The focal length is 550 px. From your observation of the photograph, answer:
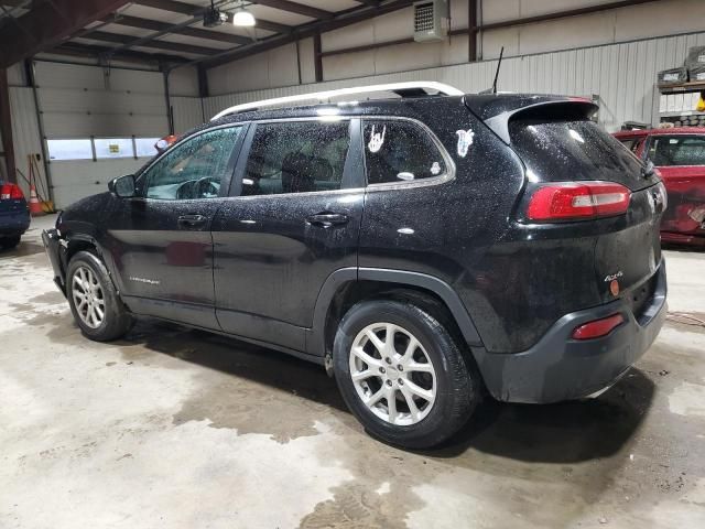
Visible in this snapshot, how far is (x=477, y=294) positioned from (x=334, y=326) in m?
0.86

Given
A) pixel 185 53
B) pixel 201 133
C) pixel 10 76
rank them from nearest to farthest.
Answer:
pixel 201 133, pixel 10 76, pixel 185 53

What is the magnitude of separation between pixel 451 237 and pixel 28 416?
2532 millimetres

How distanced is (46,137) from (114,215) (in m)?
12.0

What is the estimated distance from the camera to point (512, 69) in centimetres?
1119

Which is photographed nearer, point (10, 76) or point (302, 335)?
point (302, 335)

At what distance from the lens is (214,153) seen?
3.35 m

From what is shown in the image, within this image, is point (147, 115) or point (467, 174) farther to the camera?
point (147, 115)

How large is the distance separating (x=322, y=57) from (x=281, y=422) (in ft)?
42.8

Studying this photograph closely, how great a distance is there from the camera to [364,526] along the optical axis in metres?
2.05

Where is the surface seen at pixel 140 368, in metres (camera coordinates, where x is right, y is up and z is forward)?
(-1.41, -0.69, 3.68)

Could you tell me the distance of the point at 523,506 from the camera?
214 centimetres

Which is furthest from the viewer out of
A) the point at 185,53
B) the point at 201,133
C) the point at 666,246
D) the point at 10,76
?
the point at 185,53

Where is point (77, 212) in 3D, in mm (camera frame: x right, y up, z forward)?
(-2015, 384, 4055)

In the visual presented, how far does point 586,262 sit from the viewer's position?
6.93ft

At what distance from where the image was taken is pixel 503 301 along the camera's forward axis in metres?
2.15

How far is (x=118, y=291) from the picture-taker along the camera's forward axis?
3.92 metres

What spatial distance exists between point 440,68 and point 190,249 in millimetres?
10278

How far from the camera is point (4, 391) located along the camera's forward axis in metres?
3.41

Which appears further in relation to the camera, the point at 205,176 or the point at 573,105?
the point at 205,176

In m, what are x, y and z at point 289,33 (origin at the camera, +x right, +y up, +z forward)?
(-1.67, 6.09, 14.60)

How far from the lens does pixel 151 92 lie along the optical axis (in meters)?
16.2

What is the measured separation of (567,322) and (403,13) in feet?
39.3
